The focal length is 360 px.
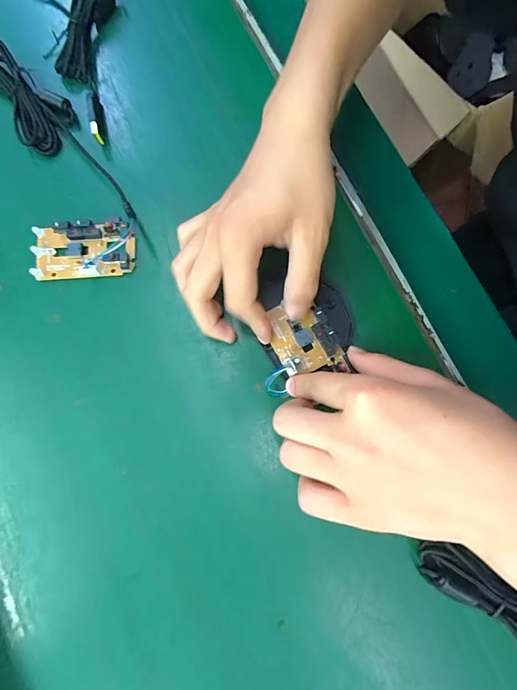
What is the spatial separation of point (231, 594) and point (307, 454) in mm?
132

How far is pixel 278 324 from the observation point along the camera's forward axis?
0.27 meters

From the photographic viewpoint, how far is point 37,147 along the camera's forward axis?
30.5 cm

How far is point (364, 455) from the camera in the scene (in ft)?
0.58

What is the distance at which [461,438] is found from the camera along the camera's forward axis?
164mm

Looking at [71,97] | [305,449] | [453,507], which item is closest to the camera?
[453,507]

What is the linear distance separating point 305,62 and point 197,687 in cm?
41.0

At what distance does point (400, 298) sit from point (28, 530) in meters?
0.33

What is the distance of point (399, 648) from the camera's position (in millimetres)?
240

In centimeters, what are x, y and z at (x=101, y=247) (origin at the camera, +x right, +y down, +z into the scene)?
(-12.8, -7.9, 28.9)

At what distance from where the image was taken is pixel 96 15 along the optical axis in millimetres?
328

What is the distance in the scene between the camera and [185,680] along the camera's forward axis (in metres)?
0.24

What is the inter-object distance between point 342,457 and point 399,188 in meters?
0.22

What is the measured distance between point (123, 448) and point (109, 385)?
0.172 ft

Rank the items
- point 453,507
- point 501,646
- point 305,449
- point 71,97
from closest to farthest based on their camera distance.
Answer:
point 453,507 → point 305,449 → point 501,646 → point 71,97

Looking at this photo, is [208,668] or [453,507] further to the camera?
[208,668]

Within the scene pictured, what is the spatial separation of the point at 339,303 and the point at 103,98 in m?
0.28

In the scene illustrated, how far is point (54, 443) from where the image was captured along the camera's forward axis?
0.28m

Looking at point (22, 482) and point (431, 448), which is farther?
point (22, 482)

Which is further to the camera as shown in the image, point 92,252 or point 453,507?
point 92,252

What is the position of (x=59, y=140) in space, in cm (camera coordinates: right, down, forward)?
(-17.1, -17.6, 30.5)

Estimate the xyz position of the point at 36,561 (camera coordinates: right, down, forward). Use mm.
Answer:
(-159, 155, 254)

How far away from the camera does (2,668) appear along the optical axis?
0.24m
